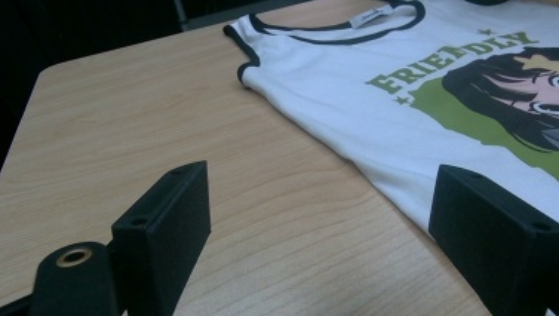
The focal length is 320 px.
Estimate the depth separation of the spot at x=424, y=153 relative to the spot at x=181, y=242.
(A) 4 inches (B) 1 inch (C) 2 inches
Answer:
(A) 4 inches
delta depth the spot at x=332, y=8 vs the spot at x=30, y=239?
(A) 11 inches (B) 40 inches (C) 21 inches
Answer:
(A) 11 inches
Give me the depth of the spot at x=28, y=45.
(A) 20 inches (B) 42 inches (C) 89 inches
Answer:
(B) 42 inches
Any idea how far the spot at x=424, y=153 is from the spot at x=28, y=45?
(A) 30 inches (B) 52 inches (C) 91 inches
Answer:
(B) 52 inches
